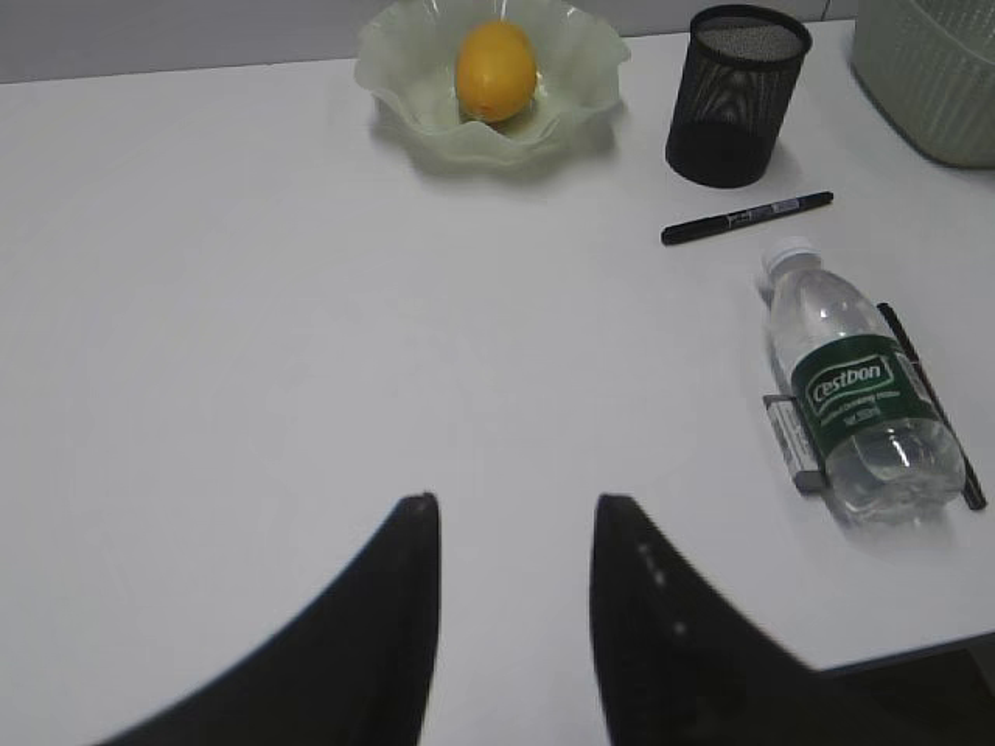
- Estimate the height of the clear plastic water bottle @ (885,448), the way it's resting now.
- 56 mm.
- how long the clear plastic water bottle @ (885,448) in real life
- 169 mm.
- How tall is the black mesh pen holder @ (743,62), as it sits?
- 98 mm.
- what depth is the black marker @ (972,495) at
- 397 mm.
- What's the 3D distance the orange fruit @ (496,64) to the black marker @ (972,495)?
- 423 mm.
